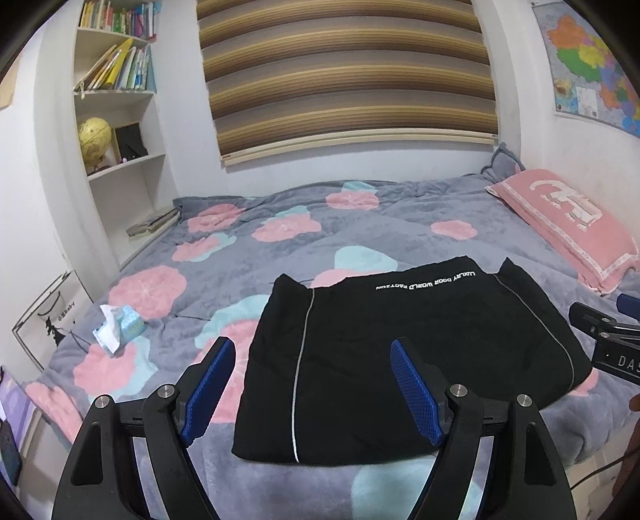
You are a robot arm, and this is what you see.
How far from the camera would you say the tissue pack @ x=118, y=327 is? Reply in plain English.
The z-distance from the camera to the tissue pack @ x=118, y=327 is 0.426 metres.

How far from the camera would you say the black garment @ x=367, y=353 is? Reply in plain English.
The z-distance from the camera to the black garment @ x=367, y=353 is 0.310 metres.

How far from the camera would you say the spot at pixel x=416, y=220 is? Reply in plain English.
The z-distance from the camera to the spot at pixel x=416, y=220 is 0.797 metres.

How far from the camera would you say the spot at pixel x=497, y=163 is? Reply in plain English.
The z-distance from the camera to the spot at pixel x=497, y=163 is 0.886 metres.

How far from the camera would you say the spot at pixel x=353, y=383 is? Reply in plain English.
The z-distance from the camera to the spot at pixel x=353, y=383 is 0.274 metres.

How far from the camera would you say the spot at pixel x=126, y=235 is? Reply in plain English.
The z-distance from the camera to the spot at pixel x=126, y=235 is 0.946 metres.

